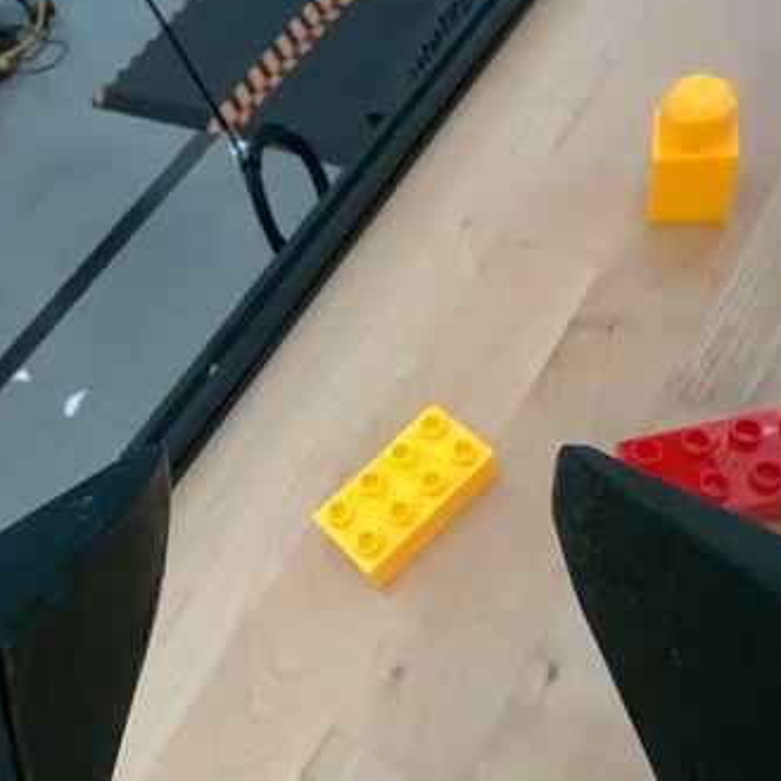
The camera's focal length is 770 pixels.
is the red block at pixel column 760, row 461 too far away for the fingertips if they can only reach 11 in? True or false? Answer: False.
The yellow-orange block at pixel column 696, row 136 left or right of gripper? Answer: Right.
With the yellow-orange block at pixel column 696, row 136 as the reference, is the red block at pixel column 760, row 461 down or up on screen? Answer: Down.
